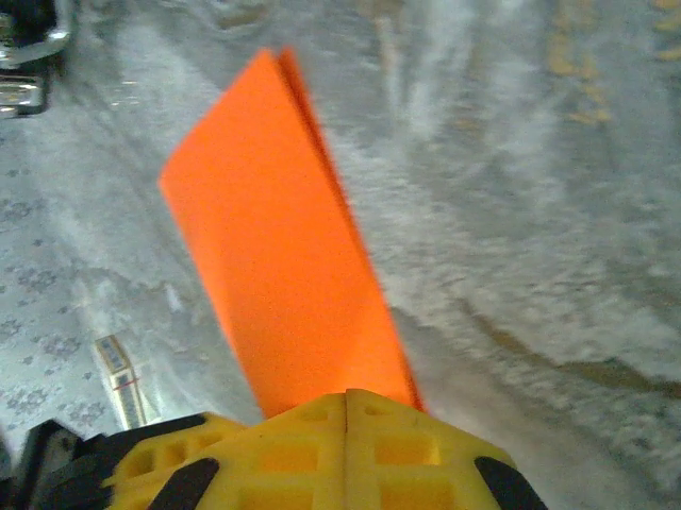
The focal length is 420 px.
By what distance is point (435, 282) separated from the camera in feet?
0.29

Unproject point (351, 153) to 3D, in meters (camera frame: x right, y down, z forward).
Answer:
(0.002, -0.023, 0.095)

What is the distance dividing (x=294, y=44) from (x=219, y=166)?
0.06m

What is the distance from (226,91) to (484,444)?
0.12m

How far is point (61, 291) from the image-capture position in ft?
2.19

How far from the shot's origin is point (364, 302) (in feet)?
0.35

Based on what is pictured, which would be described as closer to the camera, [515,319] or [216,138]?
[515,319]

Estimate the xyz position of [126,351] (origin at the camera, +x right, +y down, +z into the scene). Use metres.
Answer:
(-0.209, 0.093, 0.400)

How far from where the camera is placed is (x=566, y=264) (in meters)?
0.07

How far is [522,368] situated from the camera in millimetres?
77

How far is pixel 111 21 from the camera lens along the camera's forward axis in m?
0.18

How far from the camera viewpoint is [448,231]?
8.1 centimetres

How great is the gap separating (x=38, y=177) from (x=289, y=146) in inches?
21.41

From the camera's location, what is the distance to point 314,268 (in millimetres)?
119

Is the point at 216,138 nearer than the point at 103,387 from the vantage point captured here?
Yes

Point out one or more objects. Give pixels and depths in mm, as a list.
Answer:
- paper [277,234]: 128 mm

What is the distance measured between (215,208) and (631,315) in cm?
13.4
